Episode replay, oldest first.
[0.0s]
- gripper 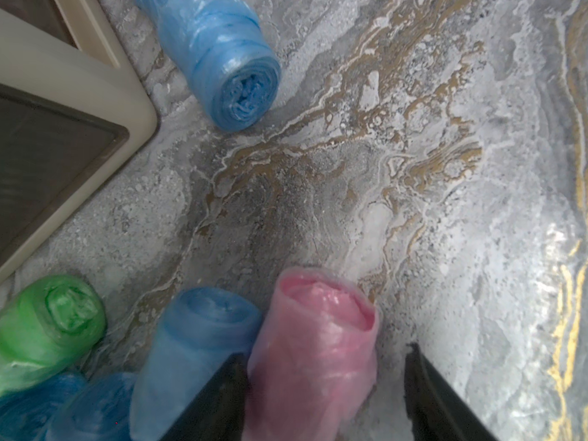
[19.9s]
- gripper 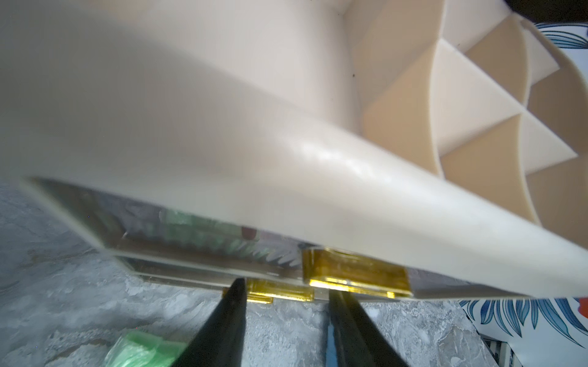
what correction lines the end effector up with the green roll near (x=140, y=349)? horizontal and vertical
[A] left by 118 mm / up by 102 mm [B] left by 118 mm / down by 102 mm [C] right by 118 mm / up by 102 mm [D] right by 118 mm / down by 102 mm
B
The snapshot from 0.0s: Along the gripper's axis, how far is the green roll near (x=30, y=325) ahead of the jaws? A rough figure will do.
26 mm.
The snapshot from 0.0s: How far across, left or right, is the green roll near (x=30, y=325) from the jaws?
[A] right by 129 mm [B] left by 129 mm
B
